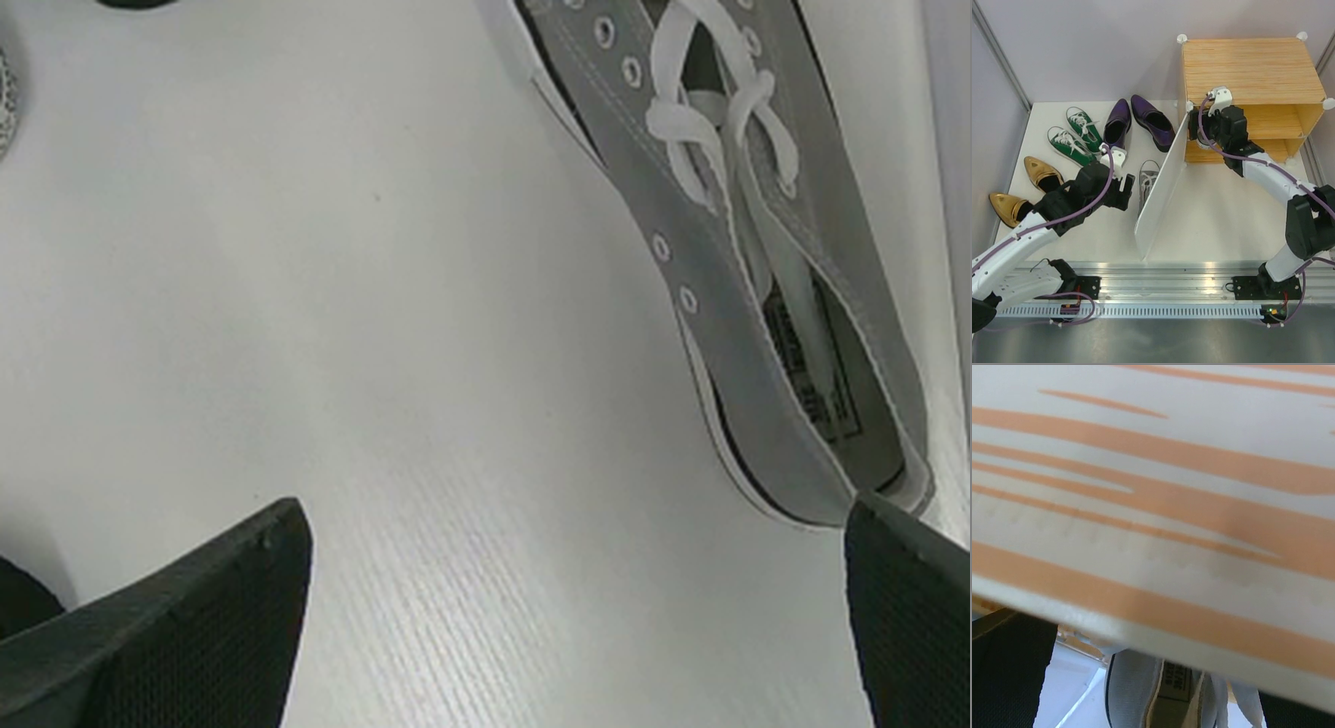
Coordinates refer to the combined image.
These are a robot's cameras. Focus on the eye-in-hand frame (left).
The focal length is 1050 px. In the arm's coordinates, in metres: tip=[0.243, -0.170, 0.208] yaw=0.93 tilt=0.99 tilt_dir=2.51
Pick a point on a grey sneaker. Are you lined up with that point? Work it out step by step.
Grey sneaker: at (740, 250)
Where the gripper would land if lowered straight down: (591, 511)
Gap right in the image ≈ 0.041 m
Gap up in the image ≈ 0.068 m
Image right, in the arm's axes = (cos(yaw), sin(yaw)) = (cos(0.93), sin(0.93)) = (0.598, 0.802)
Image up, in the arm's axes = (-sin(yaw), cos(yaw)) = (-0.802, 0.598)
Move = gap right × image right + gap up × image up = 0.041 × (0.598, 0.802) + 0.068 × (-0.802, 0.598) = (-0.030, 0.074) m
New position = tip + move = (0.243, -0.170) + (-0.030, 0.074) = (0.213, -0.096) m
Length of the move = √((-0.030)² + 0.074²) = 0.080 m
Lined up (within 0.02 m)? 0.080 ≥ 0.02, so no
